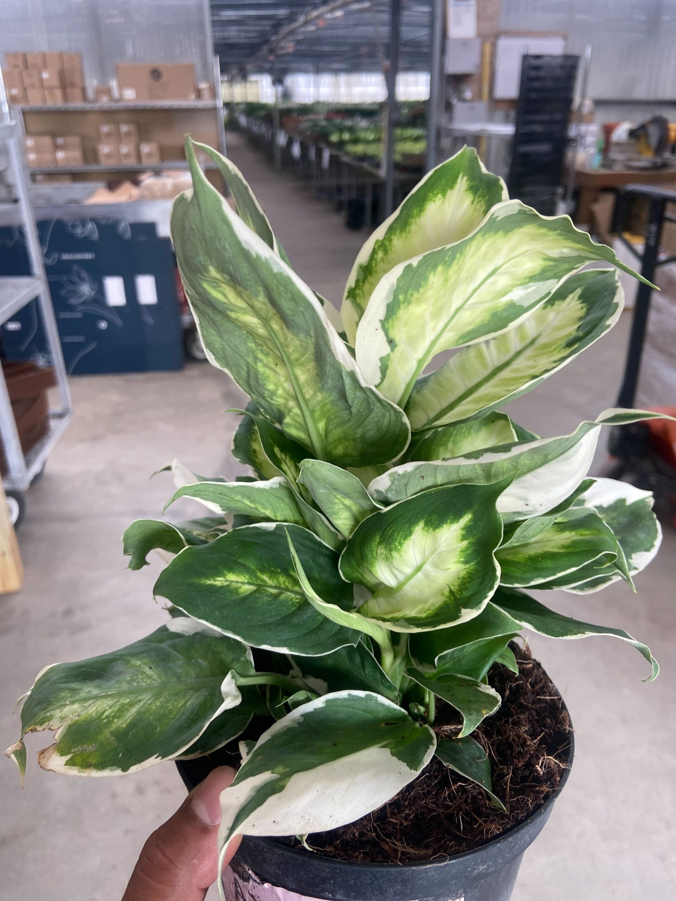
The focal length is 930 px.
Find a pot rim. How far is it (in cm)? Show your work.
Location: (418, 864)
Edges: (242, 842), (551, 807)
Span in the image = √((551 − 242)² + (842 − 807)²) = 311 px
Actual span ≈ 12.7 cm
Depth = focal length × actual span / span in the image = 930 × 12.7 / 311 = 38.0 cm
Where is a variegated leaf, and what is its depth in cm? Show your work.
Location: (277, 336)
Edges: (177, 198), (371, 460)
Span in the image = √((371 − 177)² + (460 − 198)²) = 326 px
Actual span ≈ 11.8 cm
Depth = focal length × actual span / span in the image = 930 × 11.8 / 326 = 33.7 cm
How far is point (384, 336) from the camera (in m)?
0.349
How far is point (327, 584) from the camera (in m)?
0.385
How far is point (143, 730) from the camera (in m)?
0.382
